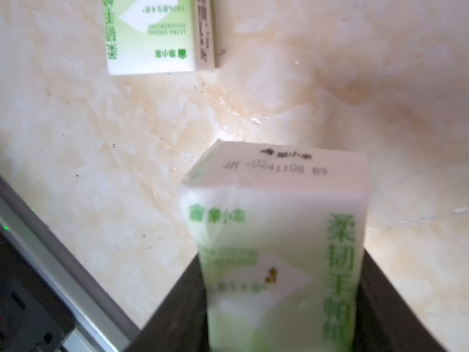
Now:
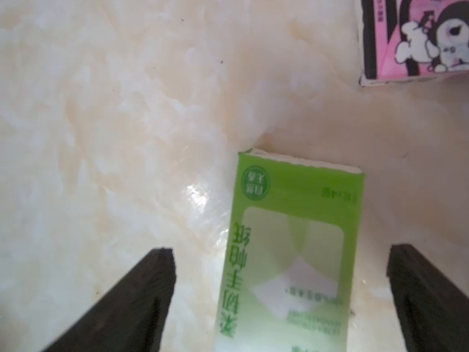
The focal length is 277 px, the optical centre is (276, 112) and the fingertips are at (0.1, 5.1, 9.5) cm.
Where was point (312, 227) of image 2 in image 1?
out of view
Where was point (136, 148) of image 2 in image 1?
out of view
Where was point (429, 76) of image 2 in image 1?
out of view
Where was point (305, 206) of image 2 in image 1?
out of view
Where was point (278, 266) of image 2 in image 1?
out of view
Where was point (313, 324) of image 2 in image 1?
[165, 30]
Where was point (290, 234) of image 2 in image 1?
out of view
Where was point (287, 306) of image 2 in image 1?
[146, 22]
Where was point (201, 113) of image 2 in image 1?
out of view
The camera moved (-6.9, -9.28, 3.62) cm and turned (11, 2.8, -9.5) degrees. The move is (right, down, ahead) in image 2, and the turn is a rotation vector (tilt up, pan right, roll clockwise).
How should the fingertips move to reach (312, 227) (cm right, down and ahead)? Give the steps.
In image 1: out of view, so can't triangulate
Estimated depth ≈ 10.4 cm
Right of the camera ≈ 1.4 cm
Down from the camera ≈ 4.0 cm
Offset = (right, down, depth) − fingertips = (1.4, 4.0, 10.4) − (0.1, 5.1, 9.5) = (1.3, -1.1, 0.9) cm
Would the fingertips close on that exact spot? maybe
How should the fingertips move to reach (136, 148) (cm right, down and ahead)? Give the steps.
In image 1: out of view, so can't triangulate
Estimated depth ≈ 15.0 cm
Right of the camera ≈ -7.6 cm
Down from the camera ≈ 1.8 cm
Offset = (right, down, depth) − fingertips = (-7.6, 1.8, 15.0) − (0.1, 5.1, 9.5) = (-7.7, -3.3, 5.5) cm
Would the fingertips close on that exact spot? no
